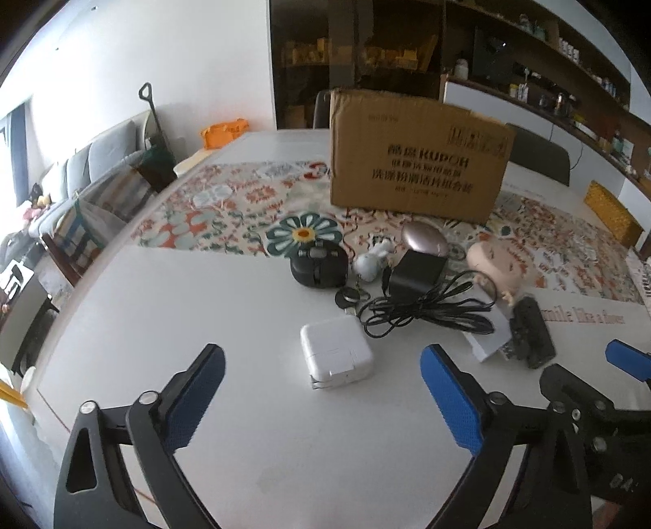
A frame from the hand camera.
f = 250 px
How far off is the small white figurine at (x=370, y=265) from whoever took this picture?
a: 22.3 cm b: 10.8 cm c: 7.6 cm d: 15.5 cm
-> a
If you stretched a string from the small white figurine at (x=370, y=265) straight to the black mouse at (x=320, y=267), how long would it be?
a: 2.1 cm b: 4.6 cm
-> b
For this photo, is the spot at (x=452, y=143) or the spot at (x=414, y=476) closer to the camera?
a: the spot at (x=414, y=476) b: the spot at (x=452, y=143)
-> a
Depth reading at the spot at (x=367, y=123)?
a: 15.0 cm b: 9.5 cm c: 23.5 cm
-> c
